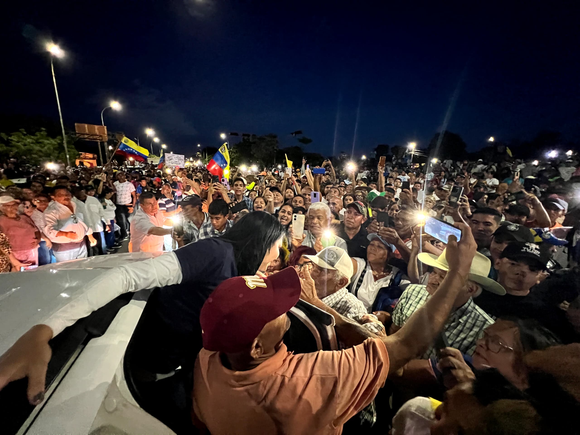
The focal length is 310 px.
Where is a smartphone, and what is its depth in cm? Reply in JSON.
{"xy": [441, 229], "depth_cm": 116.6}
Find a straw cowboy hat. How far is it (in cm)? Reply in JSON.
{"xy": [474, 271], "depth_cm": 108.8}
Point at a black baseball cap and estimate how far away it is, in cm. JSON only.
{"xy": [528, 253], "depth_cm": 125.5}
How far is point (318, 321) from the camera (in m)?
1.055
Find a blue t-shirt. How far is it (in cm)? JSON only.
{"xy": [182, 307], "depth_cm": 112.2}
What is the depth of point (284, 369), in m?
0.831
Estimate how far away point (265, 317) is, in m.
0.845
